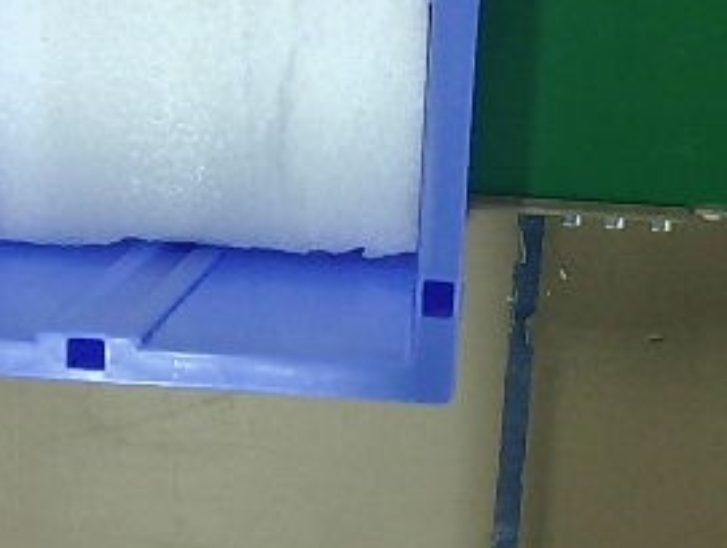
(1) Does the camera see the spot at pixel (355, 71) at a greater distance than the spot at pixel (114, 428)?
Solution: No
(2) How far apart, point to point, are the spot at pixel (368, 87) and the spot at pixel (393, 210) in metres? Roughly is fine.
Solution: 0.04 m
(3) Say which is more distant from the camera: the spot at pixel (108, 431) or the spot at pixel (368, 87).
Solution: The spot at pixel (108, 431)
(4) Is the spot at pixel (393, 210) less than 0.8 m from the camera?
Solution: Yes
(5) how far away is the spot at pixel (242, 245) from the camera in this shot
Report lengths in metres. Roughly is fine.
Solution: 0.44 m
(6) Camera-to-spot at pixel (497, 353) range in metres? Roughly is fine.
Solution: 0.48 m
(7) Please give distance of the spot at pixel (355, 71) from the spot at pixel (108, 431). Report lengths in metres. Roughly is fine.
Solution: 0.18 m
